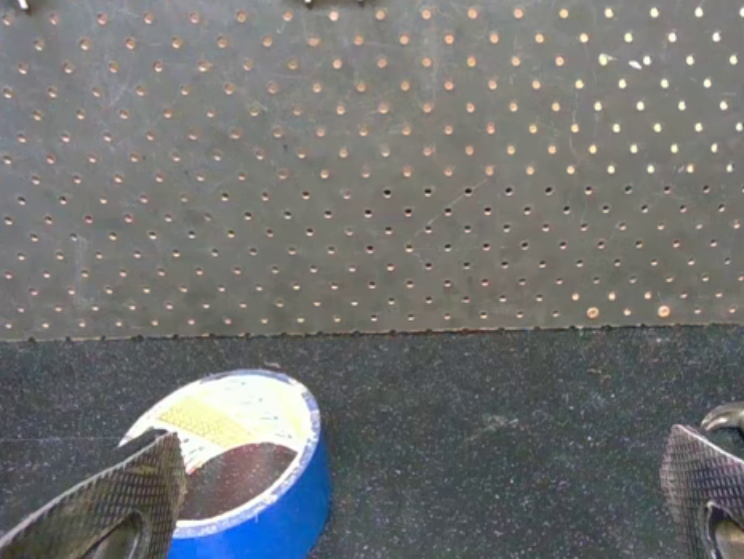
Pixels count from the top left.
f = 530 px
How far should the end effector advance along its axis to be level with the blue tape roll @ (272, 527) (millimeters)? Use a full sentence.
Along the gripper's pointing direction, the blue tape roll @ (272, 527) lies ahead of the fingertips by 65 millimeters.
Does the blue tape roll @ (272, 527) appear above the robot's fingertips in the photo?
No.
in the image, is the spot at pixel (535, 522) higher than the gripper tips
No.
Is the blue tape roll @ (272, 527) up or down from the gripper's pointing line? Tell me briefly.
It's down.
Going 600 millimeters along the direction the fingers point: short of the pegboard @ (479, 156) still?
No
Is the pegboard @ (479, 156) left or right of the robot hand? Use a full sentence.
Aligning the TCP with the pegboard @ (479, 156) requires a shift to the right.
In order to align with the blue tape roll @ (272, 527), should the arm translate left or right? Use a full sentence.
From the hand's current position, the blue tape roll @ (272, 527) is to the left.
